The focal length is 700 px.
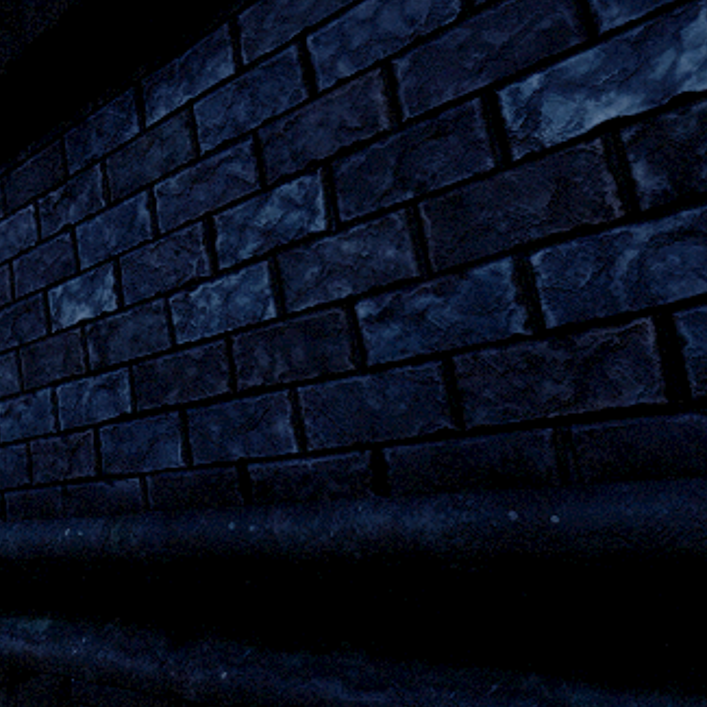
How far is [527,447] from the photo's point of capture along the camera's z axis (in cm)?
124

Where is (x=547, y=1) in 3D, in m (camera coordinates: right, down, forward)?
(0.33, -0.61, 1.18)

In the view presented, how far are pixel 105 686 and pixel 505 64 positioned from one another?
2106 mm

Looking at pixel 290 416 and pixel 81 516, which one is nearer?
pixel 290 416

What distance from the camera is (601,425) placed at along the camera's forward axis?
1.17 metres

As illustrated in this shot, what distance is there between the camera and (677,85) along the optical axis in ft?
3.53

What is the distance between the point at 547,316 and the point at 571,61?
1.41 feet

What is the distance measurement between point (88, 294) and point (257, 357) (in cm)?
70

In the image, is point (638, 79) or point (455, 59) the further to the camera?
point (455, 59)

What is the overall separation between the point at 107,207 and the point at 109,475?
76 centimetres

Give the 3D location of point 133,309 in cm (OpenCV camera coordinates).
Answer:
(-60, -12, 185)

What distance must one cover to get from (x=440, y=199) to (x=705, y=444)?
59 centimetres

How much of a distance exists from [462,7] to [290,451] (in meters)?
0.97

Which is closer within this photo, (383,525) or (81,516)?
(383,525)

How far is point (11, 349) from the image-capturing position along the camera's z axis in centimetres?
223

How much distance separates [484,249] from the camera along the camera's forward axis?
1.27m

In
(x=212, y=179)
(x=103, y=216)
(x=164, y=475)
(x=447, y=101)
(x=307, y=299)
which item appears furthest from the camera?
(x=103, y=216)

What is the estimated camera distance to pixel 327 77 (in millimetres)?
1449

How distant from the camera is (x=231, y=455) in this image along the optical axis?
5.44 ft

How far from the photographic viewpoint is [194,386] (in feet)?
5.65

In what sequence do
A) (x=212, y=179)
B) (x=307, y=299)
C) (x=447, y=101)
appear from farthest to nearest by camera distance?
(x=212, y=179) > (x=307, y=299) > (x=447, y=101)

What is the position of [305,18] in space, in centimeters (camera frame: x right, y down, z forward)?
(-11, -74, 148)

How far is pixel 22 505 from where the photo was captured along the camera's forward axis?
2.21 meters
